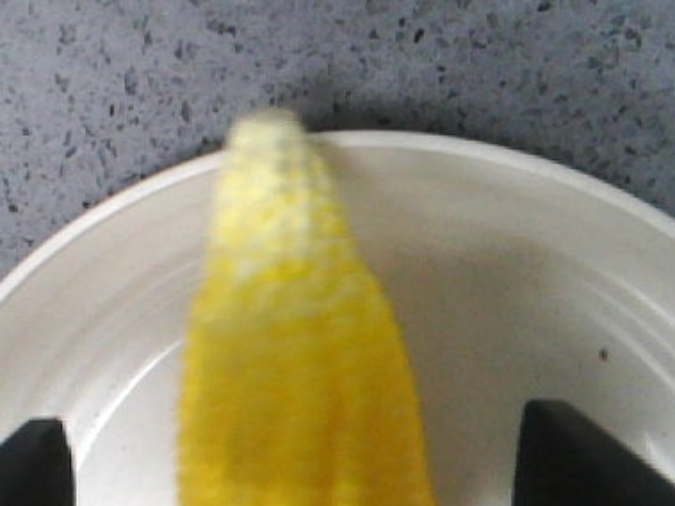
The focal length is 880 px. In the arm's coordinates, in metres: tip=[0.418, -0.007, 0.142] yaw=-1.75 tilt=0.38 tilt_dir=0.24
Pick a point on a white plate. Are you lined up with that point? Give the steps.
White plate: pixel (533, 278)
Spot straight below the gripper: (311, 438)
Offset right in the image ≈ 0.037 m
Offset up in the image ≈ 0.024 m
Image right, in the arm's axes = (cos(yaw), sin(yaw)) = (cos(-1.75), sin(-1.75)) = (-0.178, -0.984)
Image up, in the arm's axes = (-sin(yaw), cos(yaw)) = (0.984, -0.178)
Move = offset right · image right + offset up · image up = 0.037 · (-0.178, -0.984) + 0.024 · (0.984, -0.178) = (0.017, -0.041) m
Target = tip + move = (0.418, -0.007) + (0.017, -0.041) = (0.435, -0.048) m
Length of the move = √(0.017² + (-0.041)²) = 0.044 m
Lined up (within 0.02 m)? 0.044 ≥ 0.02, so no
